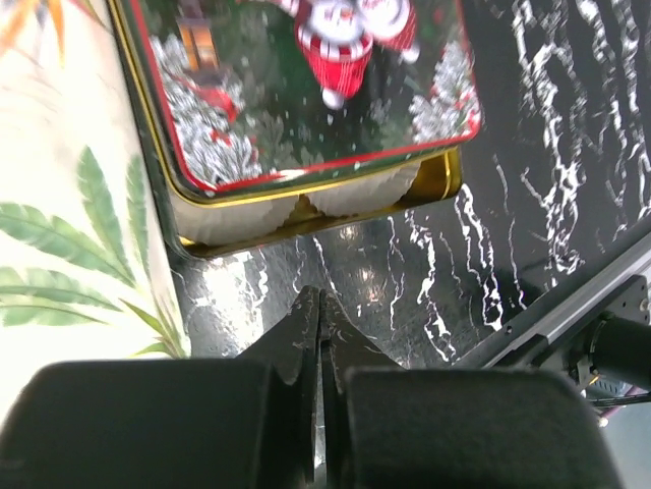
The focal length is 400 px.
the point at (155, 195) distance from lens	0.191 meters
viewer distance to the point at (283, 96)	0.164 meters
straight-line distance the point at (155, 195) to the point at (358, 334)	0.138 meters
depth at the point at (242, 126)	0.155 meters
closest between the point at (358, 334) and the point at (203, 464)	the point at (203, 464)
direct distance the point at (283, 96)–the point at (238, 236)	0.080 meters
